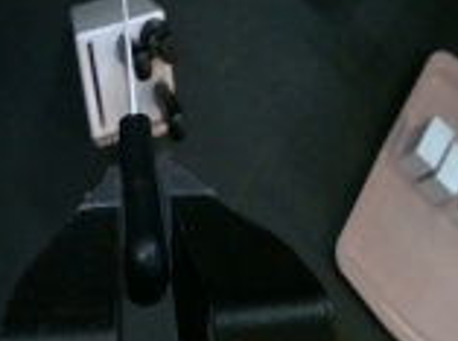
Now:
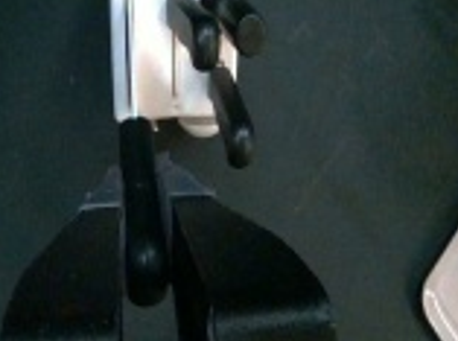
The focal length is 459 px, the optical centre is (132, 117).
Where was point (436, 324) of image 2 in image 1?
[348, 274]
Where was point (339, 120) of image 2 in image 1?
[260, 130]
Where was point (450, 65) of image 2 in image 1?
[341, 77]
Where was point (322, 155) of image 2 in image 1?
[249, 159]
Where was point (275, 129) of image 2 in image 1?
[211, 143]
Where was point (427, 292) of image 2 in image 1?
[339, 251]
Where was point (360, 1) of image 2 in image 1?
[268, 37]
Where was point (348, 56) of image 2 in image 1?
[263, 80]
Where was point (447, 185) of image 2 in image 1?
[347, 168]
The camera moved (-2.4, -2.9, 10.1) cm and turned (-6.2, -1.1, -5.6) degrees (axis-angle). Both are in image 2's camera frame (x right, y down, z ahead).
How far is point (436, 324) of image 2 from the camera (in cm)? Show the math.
In image 1: (348, 274)
Lens distortion: small, but non-square pixels can throw off triangulation
Depth by eye ≈ 33.5 cm
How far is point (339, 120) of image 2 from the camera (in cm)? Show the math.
In image 1: (260, 130)
Lens distortion: small
With the camera's turn undone = (260, 130) rotated by (6.2, 1.1, 5.6) degrees = (270, 93)
Disparity in x = 270 − 339 = -69 px
Pixels from centre = 270 − 132 = 138 px
Depth = (focal length × move right − pixels from centre × move ahead) / disparity = (459 × (-2.4) − 138 × 10.1) / (-69) = (-1101.6 − 1393.8) / (-69) = -2495.4 / (-69) = 36.2 cm
